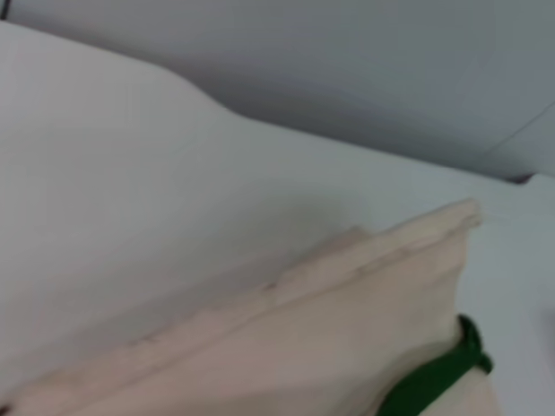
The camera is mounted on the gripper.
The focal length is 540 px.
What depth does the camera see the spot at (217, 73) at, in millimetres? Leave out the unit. 366
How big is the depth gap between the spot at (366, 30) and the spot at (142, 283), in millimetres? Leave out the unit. 90
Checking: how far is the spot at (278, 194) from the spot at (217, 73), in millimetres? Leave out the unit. 93
